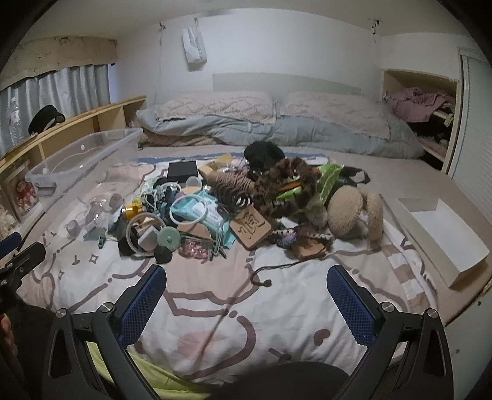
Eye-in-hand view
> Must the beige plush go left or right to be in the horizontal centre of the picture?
left
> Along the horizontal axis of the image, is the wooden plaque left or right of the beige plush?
left
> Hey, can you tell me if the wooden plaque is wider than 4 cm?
yep
